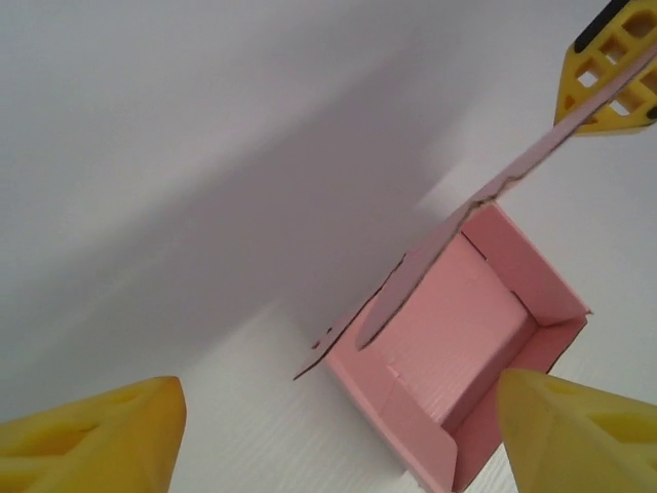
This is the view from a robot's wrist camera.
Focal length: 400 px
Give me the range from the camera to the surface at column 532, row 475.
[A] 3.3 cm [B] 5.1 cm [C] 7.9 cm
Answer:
C
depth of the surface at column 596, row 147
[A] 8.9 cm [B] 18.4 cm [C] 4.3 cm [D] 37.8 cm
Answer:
D
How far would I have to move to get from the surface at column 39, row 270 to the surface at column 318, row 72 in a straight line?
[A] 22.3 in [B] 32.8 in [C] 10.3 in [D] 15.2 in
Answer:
C
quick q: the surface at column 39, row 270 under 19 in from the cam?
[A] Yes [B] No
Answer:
A
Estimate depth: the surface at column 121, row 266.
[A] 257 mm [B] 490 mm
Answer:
A
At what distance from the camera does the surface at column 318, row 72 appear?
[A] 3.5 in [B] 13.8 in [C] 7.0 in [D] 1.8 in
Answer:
B
